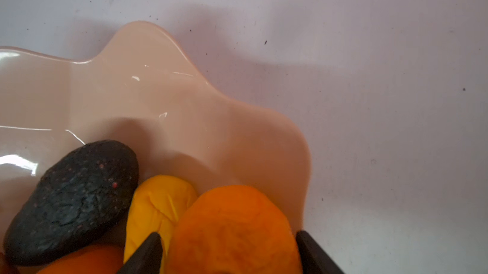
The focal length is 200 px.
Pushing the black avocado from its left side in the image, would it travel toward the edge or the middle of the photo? The middle
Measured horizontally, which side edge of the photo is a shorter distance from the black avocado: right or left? Left
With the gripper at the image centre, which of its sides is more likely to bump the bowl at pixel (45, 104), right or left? Left
